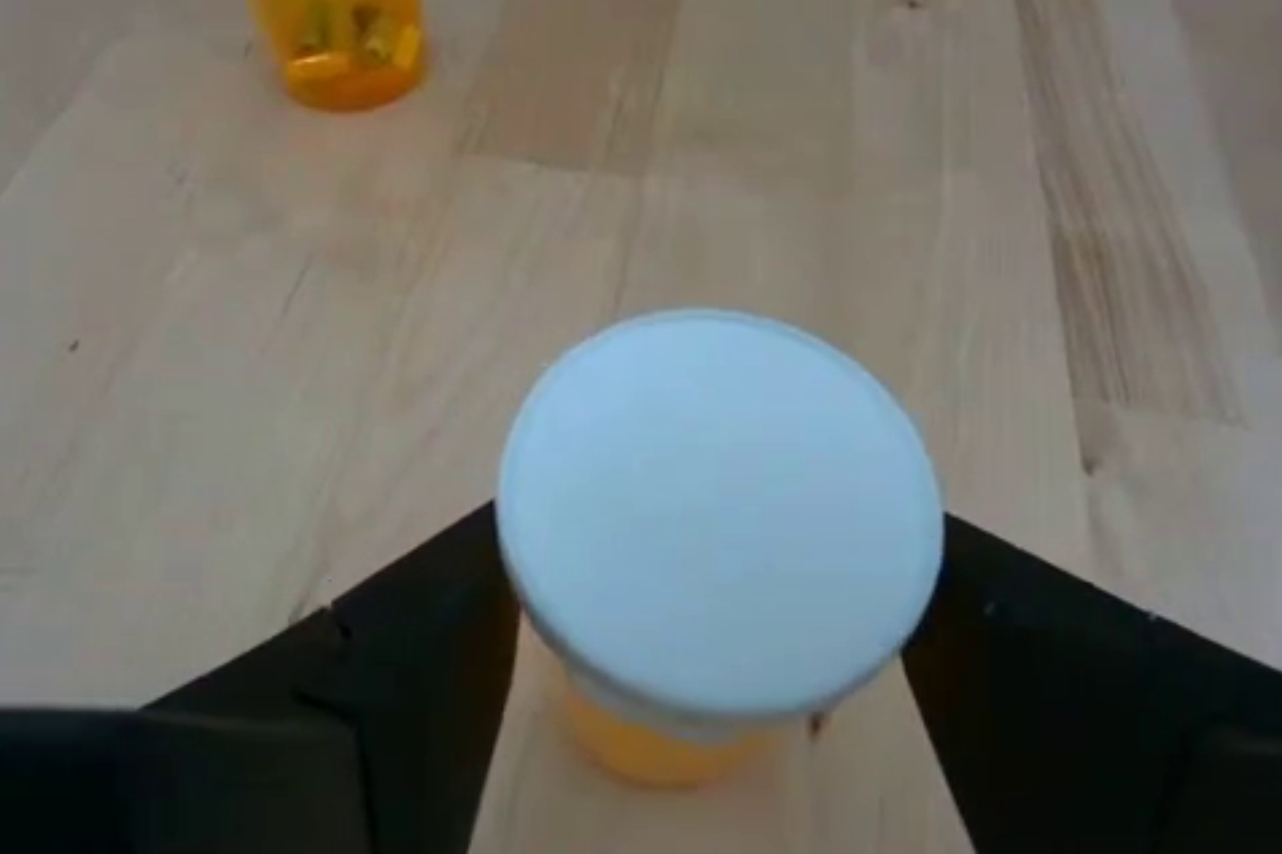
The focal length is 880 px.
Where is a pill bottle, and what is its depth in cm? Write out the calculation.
Pixel: (717, 502)
Opposite edges: (644, 317), (796, 723)
Size in pixels = √((796 - 644)² + (723 - 317)²) = 434 px
Real size ≈ 4.3 cm
Distance from the camera = focal length · real size / size in pixels = 880 · 4.3 / 434 = 8.7 cm
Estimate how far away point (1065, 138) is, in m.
0.21
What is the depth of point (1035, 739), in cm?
7.2
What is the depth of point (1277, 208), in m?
0.20
